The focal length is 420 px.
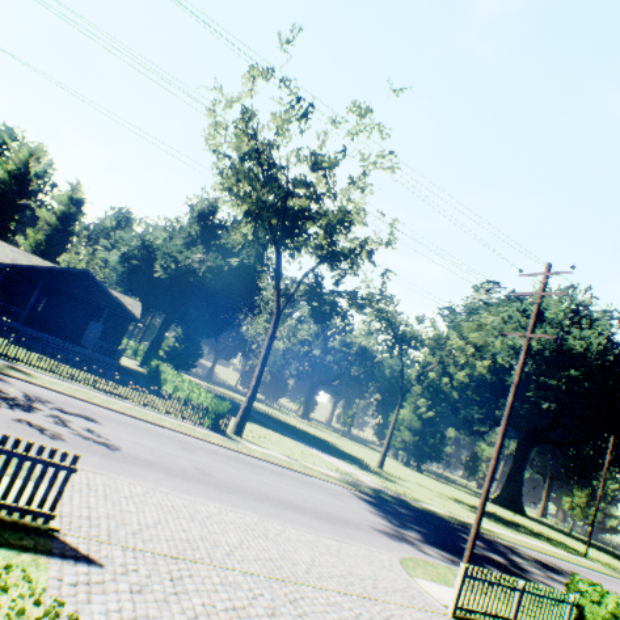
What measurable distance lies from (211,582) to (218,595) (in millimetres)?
383

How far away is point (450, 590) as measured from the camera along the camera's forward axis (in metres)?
13.2

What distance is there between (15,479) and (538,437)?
7913 centimetres

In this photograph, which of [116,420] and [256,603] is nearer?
[256,603]

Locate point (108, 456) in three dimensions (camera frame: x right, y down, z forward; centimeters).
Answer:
(-596, 430, 1182)

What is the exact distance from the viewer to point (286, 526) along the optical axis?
1268 cm

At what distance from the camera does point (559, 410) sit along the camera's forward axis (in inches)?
2556

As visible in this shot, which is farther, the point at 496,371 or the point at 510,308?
the point at 496,371

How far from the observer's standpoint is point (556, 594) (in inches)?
536

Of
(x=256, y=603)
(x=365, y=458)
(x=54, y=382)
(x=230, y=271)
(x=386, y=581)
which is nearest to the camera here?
(x=256, y=603)

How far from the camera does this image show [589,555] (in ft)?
163

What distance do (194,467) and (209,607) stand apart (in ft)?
28.0

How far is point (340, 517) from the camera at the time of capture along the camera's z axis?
16.9m

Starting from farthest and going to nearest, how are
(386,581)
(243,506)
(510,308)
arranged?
(510,308)
(243,506)
(386,581)

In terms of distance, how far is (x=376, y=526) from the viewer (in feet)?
59.7

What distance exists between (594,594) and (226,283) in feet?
133

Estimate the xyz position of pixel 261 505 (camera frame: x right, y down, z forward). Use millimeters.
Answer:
(-1663, 6381, 13754)

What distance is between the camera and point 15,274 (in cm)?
3234

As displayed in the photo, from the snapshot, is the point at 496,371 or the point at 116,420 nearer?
the point at 116,420

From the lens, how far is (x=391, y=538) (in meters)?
17.2

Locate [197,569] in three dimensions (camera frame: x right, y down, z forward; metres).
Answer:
(-2.16, 4.88, 7.81)

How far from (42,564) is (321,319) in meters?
25.5

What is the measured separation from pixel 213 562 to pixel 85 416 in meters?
9.76
